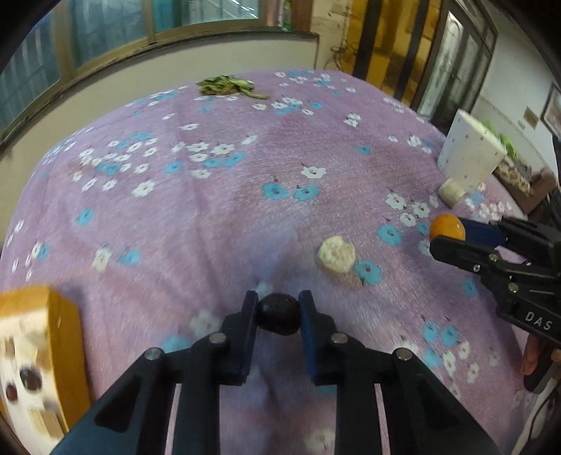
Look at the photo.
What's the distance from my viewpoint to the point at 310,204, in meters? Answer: 0.187 m.
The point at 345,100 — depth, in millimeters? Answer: The point at 345,100 sits about 348 mm away.
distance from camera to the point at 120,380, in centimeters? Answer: Its depth is about 4.7 cm.
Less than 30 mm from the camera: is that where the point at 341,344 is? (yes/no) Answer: no
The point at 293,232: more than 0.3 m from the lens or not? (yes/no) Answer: no
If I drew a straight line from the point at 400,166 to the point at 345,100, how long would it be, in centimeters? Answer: Around 21.6 cm, point to point.
